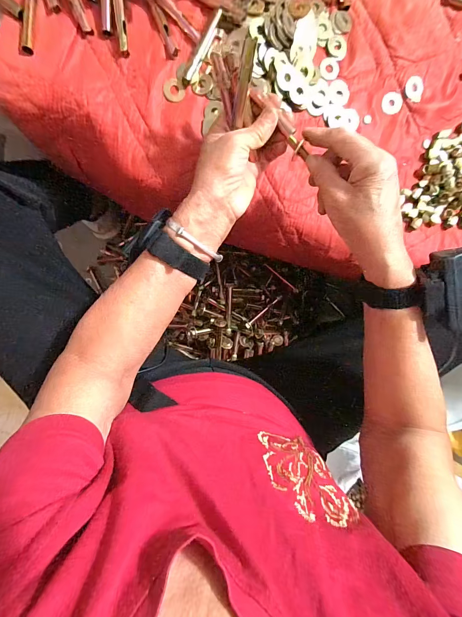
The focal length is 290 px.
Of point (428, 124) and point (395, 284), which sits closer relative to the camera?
point (395, 284)

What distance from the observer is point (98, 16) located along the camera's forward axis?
32.8 cm

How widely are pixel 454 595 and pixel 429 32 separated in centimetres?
56.9

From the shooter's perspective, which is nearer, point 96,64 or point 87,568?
point 87,568

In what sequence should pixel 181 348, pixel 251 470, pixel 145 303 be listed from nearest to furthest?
pixel 251 470 < pixel 145 303 < pixel 181 348

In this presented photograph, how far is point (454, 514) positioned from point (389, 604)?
0.102 m

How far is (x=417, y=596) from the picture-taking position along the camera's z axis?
0.180 meters

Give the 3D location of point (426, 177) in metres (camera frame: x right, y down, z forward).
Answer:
(0.254, -0.169, 0.378)

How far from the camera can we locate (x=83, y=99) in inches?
12.75

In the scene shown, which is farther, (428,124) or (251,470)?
(428,124)

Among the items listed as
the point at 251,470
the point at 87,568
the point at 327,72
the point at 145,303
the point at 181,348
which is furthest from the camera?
the point at 181,348

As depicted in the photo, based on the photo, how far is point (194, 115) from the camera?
0.344m

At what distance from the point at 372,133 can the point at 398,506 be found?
16.28 inches

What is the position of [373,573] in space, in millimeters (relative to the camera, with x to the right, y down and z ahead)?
(94, 174, 192)

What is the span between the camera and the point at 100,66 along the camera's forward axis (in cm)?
33.1

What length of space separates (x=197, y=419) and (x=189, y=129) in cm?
32.7

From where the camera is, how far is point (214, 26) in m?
0.332

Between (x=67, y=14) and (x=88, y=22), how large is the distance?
2.2 centimetres

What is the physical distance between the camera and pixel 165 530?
189mm

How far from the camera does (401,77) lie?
1.205 ft

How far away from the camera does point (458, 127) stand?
0.381 m

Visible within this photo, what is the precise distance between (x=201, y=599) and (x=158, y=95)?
1.468ft

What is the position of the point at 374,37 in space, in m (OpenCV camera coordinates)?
(0.178, -0.334, 0.360)
